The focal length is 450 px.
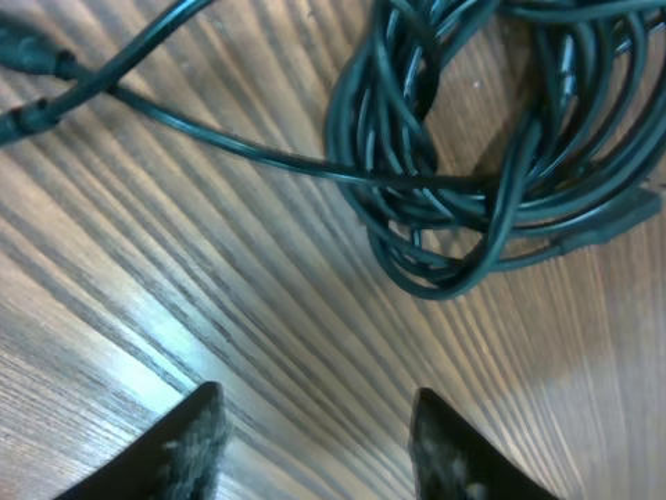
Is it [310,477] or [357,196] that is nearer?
[357,196]

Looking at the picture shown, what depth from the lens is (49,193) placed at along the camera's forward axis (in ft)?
0.383

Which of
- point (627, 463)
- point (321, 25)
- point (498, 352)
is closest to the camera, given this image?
point (321, 25)

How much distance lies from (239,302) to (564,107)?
0.113 meters

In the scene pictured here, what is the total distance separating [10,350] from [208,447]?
99 millimetres

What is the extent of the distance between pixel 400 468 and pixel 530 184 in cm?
16.9

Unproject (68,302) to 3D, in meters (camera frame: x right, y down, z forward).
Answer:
(-0.081, 0.016, 0.136)

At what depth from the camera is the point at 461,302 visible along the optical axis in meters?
0.174

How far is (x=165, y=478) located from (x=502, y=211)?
0.100 meters

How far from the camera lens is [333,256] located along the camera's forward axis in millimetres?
148

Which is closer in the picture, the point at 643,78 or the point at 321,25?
the point at 321,25

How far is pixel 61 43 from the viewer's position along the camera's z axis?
99 millimetres

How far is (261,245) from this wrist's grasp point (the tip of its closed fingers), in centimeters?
6.1

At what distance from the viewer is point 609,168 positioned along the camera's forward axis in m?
0.126

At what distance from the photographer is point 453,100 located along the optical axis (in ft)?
0.419

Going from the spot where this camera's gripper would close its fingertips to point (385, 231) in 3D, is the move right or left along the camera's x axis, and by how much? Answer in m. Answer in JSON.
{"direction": "right", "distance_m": 0.019}

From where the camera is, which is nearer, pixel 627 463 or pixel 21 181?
pixel 21 181

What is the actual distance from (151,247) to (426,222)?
0.268 feet

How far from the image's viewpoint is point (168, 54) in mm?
105

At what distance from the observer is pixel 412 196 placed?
0.414 feet

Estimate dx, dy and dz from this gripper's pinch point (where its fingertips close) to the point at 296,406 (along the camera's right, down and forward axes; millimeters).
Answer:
(-12, 31, 92)

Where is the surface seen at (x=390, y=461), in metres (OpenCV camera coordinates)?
(0.029, 0.107, 0.227)

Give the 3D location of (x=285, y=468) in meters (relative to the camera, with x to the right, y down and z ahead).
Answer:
(-0.023, 0.103, 0.210)

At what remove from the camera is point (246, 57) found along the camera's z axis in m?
0.110

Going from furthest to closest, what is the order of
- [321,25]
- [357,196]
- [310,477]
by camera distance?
[310,477] > [357,196] > [321,25]

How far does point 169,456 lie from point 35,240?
0.090m

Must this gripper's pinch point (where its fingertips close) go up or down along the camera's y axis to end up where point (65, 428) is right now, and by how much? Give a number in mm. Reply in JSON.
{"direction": "down", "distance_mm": 33}
